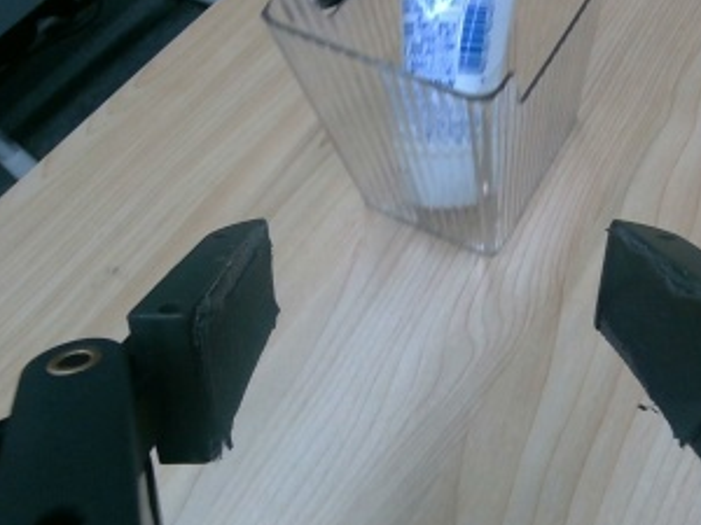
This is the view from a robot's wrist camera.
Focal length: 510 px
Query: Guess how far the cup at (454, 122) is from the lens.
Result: about 6.6 inches
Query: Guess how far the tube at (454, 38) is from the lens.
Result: about 7.6 inches
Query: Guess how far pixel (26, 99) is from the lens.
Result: about 65.8 inches
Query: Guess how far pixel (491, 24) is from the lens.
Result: about 7.6 inches
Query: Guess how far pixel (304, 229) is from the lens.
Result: about 10.9 inches
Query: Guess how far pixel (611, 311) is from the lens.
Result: about 3.8 inches
